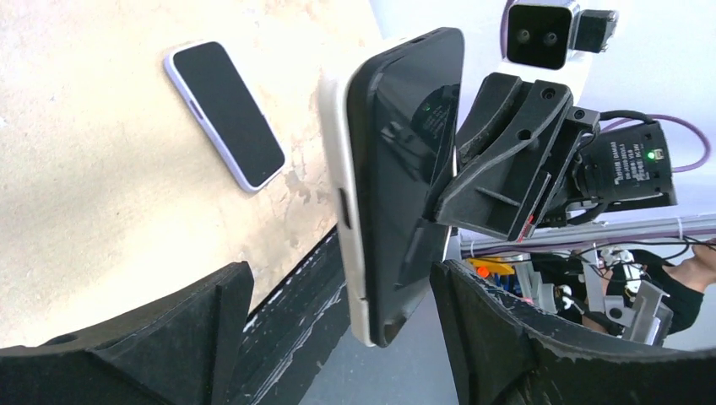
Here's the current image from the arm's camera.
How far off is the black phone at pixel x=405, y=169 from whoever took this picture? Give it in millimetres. About 140 millimetres
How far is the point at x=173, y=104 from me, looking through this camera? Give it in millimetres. About 329 millimetres
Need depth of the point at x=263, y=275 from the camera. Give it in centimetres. About 38.7 centimetres
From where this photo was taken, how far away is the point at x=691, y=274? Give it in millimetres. About 1339 millimetres
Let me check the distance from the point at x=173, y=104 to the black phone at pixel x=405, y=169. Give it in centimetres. About 28.0 centimetres
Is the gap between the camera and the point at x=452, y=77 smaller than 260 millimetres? Yes
